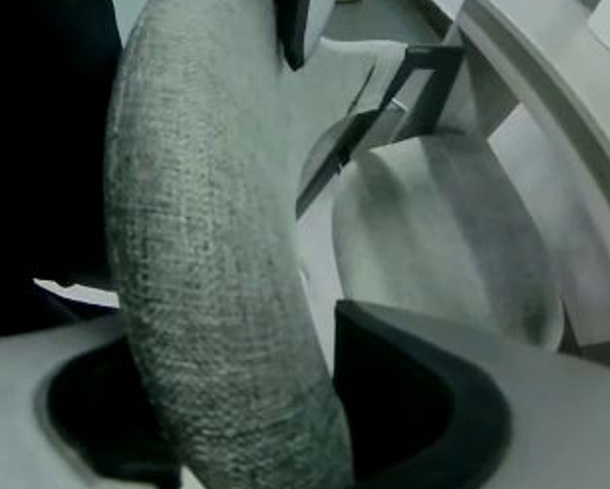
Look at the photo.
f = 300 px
From the camera, how far is the point at 535,52 in m? Roughly is fine. Number only.
0.24
Tell me the distance from the viewpoint to the point at 432,38. (Unit: m) Roughly is fine. Number only.
0.86
What's the depth to the point at 318,78 in m? Roughly is fine. Number only.
0.19
